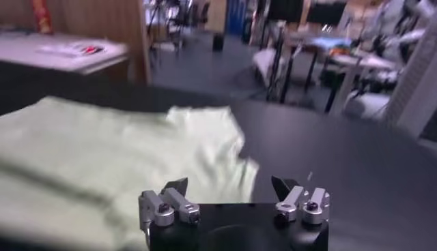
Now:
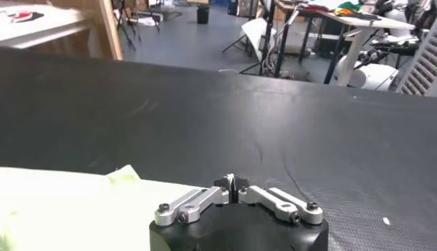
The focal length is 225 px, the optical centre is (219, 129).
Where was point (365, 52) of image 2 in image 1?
[360, 84]
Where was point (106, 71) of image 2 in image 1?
[154, 94]
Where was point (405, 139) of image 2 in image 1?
[342, 146]
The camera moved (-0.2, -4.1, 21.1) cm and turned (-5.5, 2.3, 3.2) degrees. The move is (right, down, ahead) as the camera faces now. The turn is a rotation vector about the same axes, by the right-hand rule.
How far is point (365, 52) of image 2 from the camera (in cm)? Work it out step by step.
Same point in image 1: (360, 84)
Lens distortion: small
With the camera's turn undone = (360, 84) rotated by (5.5, -2.3, -3.2) degrees = (348, 55)
Shift in x = 348 − 365 = -17 px
Pixels from centre = 348 − 219 = 129 px
Depth = (focal length × move right − pixels from centre × move ahead) / shift = (225 × (-0.2) − 129 × 21.1) / (-17) = (-45 − 2721.9) / (-17) = -2766.9 / (-17) = 162.8 cm
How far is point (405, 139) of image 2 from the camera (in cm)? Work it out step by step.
Same point in image 1: (342, 146)
Lens distortion: small
With the camera's turn undone = (342, 146) rotated by (5.5, -2.3, -3.2) degrees = (331, 118)
Shift in x = 331 − 405 = -74 px
Pixels from centre = 331 − 219 = 112 px
Depth = (focal length × move right − pixels from centre × move ahead) / shift = (225 × (-0.2) − 112 × 21.1) / (-74) = (-45 − 2363.2) / (-74) = -2408.2 / (-74) = 32.5 cm
